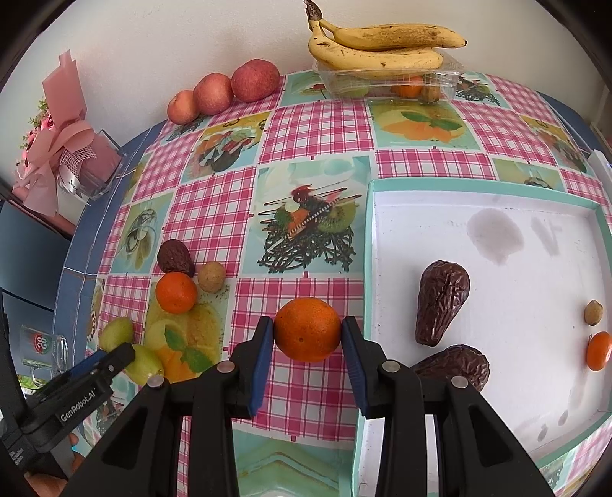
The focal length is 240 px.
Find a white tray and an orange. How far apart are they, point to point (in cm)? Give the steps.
White tray: at (497, 199), depth ≈ 14.6 cm
Orange: at (308, 330), depth ≈ 11.0 cm
Difference across the image ≈ 18.6 cm
Depth difference = 14.6 - 11.0 = 3.6 cm
Total distance = √(difference across the image² + depth difference²) = √(18.6² + 3.6²) = 18.9 cm
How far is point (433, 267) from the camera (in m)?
0.131
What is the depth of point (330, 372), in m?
0.153
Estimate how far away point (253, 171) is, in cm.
23.6
